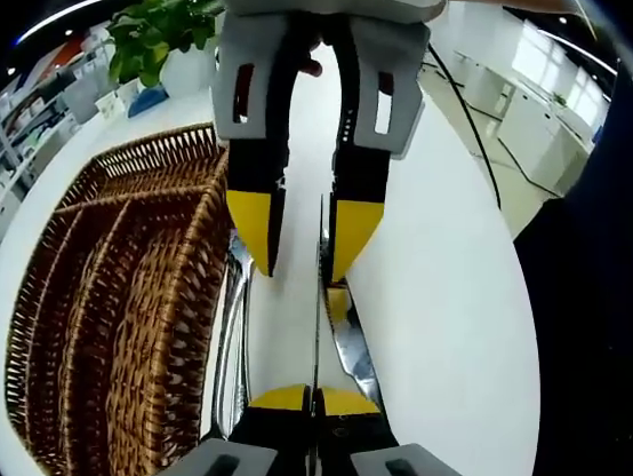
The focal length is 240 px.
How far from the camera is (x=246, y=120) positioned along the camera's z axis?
88 millimetres

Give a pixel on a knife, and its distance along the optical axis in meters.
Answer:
(320,296), 0.156 meters

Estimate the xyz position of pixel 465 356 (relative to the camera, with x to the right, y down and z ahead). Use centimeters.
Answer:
(10.5, 7.8, 12.9)

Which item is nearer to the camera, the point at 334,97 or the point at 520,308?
the point at 520,308

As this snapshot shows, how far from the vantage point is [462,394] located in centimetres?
11.4

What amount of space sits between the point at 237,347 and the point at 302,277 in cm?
6.5

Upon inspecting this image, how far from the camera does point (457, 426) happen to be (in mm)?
100

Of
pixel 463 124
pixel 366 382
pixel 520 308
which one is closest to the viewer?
pixel 366 382

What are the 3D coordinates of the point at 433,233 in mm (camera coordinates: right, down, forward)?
(100, -6, 189)

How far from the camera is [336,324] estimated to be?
0.477ft

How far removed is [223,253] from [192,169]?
12.9 cm

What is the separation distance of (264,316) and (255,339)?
16 mm

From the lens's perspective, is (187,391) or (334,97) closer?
(187,391)

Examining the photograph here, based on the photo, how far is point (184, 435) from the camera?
0.276 feet

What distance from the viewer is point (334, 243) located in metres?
0.108

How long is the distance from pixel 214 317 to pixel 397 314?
0.405ft

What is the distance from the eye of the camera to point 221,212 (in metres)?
0.160

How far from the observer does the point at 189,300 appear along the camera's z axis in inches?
4.60
